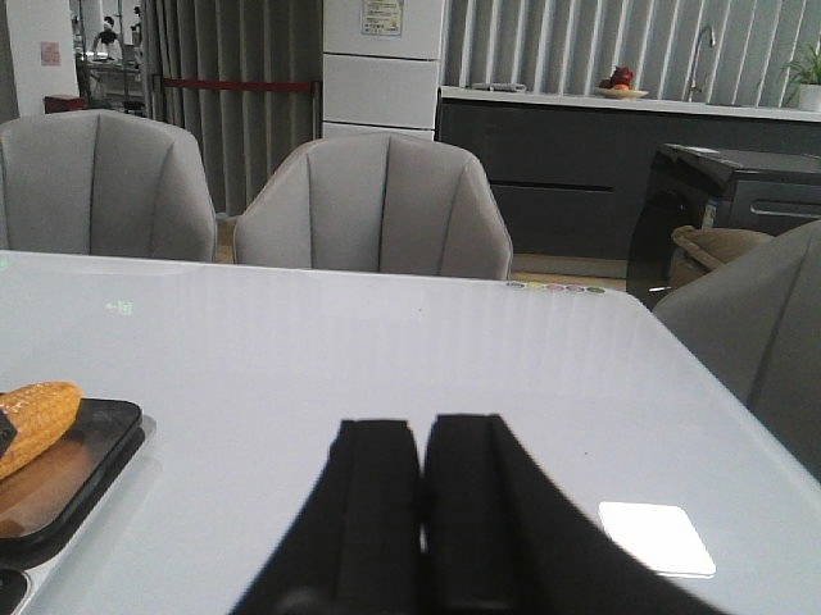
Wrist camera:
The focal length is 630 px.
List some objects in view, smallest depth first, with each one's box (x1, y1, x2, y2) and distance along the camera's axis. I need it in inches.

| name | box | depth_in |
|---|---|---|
| black tray | [0, 398, 145, 569] | 13.6 |
| gray upholstered chair | [654, 220, 821, 479] | 29.5 |
| gray upholstered chair | [0, 110, 216, 261] | 45.4 |
| gray upholstered chair | [235, 133, 512, 279] | 46.2 |

